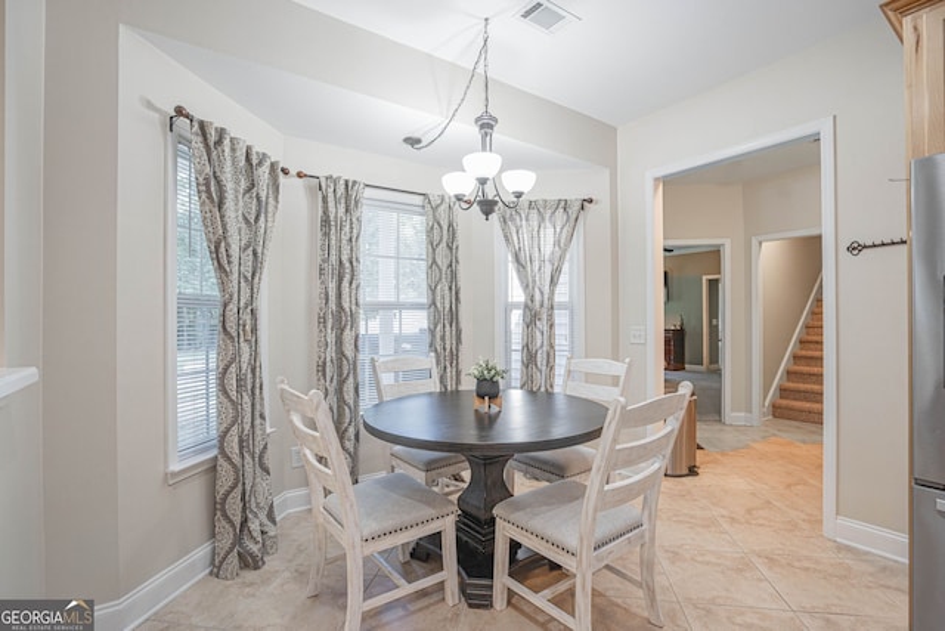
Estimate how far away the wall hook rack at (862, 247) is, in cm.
239.3
